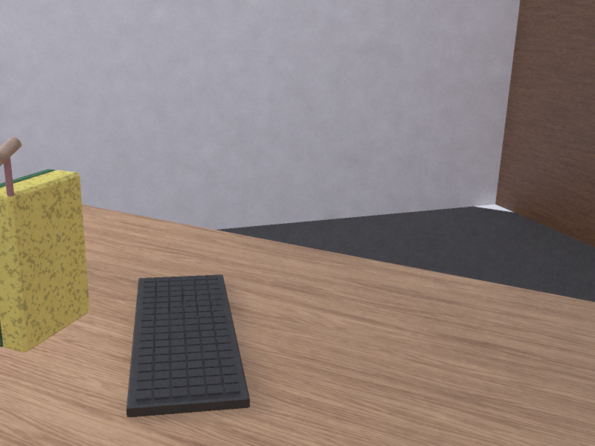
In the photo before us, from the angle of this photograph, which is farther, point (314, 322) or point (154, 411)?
point (314, 322)

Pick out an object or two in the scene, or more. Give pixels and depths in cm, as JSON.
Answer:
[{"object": "keyboard", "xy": [184, 348], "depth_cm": 82.7}]

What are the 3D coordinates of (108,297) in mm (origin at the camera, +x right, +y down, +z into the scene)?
(-281, 111, 999)

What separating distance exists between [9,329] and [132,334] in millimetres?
504

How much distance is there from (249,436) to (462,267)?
308.5 cm

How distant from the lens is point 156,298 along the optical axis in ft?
3.174

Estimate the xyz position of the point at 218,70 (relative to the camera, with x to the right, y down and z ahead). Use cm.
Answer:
(-45.1, -86.7, 383.9)

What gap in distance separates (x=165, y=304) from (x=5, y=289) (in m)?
0.559

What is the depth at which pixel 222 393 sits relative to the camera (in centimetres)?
73.1

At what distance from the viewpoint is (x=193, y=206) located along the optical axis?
402.3 cm

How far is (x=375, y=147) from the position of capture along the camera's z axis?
4.355 metres

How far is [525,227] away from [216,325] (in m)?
3.804

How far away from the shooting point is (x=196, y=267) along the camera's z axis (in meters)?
1.125

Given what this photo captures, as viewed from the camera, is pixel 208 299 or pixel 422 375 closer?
pixel 422 375

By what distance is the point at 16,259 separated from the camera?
38.1 cm

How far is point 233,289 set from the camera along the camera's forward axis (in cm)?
104.1

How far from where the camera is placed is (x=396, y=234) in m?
4.126

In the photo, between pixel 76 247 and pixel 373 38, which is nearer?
pixel 76 247
